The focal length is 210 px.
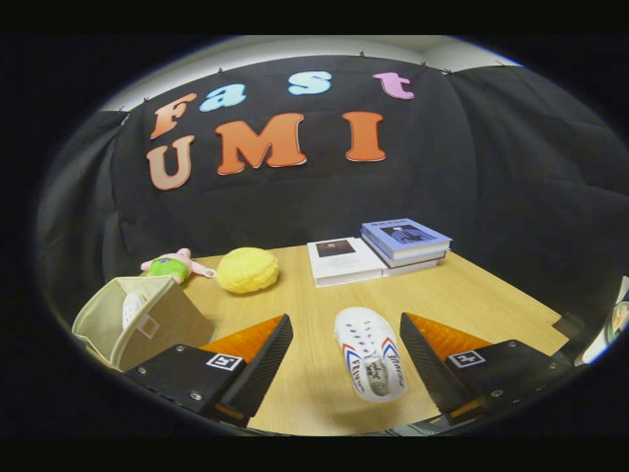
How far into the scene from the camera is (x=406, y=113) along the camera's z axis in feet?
2.451

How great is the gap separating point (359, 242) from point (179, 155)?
88.9 cm

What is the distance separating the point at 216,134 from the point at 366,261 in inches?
32.76

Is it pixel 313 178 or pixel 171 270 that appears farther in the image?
pixel 313 178

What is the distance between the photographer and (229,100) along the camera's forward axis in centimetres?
70.5

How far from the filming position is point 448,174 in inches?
32.10

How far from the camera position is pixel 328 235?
888 millimetres

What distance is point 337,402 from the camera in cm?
18.9

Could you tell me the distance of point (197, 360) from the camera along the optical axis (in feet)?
0.235

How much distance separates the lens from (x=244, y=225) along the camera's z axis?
872mm

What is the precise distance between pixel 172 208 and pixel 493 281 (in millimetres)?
1217

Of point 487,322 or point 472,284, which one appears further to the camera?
point 472,284

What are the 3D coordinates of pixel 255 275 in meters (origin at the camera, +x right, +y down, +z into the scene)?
(-0.132, 0.097, 0.458)

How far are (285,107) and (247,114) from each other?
0.160 meters

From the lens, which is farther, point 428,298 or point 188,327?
point 428,298

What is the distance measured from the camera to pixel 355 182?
83.3 cm

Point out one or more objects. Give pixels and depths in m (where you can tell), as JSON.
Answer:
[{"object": "open storage box", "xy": [140, 321]}, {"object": "tabletop", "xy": [484, 295], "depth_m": 0.327}, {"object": "white shoe", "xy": [371, 353], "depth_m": 0.214}]

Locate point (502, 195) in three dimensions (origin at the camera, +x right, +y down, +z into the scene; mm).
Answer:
(874, -239, 710)
